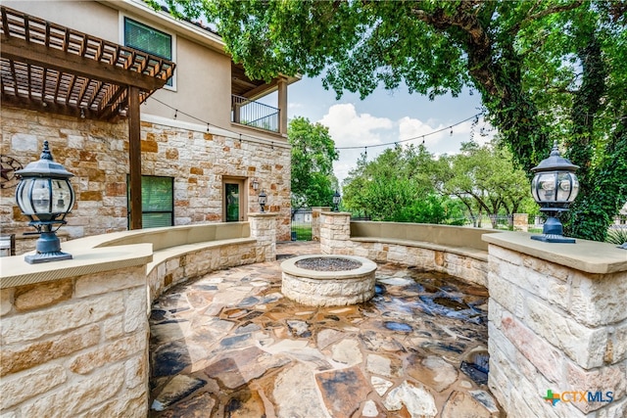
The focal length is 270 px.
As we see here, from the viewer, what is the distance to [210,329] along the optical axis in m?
2.76

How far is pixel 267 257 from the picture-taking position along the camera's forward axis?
6.06 meters

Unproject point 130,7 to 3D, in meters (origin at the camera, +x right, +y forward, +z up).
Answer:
(-3.85, 5.65, 4.26)

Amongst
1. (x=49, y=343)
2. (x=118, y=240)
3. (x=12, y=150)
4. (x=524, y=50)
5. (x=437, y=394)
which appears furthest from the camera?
(x=524, y=50)

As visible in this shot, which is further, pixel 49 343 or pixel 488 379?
pixel 488 379

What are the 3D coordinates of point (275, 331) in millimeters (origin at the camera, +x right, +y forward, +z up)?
(-384, 2729, -1246)

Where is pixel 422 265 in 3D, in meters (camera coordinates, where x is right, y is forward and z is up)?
(2.21, 5.43, -1.15)

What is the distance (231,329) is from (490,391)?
89.0 inches

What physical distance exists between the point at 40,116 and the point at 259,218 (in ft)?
14.2

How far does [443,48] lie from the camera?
5.11 meters

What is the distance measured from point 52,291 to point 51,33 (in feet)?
13.3

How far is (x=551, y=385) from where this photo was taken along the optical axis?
1.34 m

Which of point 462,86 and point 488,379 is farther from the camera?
point 462,86

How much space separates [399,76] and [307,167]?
8.54 meters

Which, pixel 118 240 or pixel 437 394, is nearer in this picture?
pixel 437 394

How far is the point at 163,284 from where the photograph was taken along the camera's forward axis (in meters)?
3.88

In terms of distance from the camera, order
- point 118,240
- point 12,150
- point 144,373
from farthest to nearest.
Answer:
point 12,150 → point 118,240 → point 144,373

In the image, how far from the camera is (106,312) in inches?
53.1

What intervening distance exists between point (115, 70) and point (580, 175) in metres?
8.11

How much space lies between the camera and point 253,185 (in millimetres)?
7918

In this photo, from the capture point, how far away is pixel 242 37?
4.74 metres

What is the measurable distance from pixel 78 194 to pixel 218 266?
120 inches

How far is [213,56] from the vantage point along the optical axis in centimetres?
713
